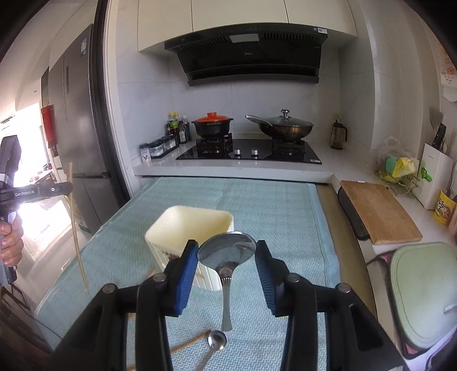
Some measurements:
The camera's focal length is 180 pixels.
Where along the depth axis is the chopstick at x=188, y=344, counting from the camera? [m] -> 0.235 m
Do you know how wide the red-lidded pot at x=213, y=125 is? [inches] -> 8.1 in
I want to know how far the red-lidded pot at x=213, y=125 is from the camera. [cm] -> 93.0 cm
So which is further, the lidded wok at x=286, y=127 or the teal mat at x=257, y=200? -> the lidded wok
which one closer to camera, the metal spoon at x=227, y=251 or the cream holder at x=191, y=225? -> the metal spoon
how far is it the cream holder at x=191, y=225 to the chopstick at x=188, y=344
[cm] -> 27.0 cm
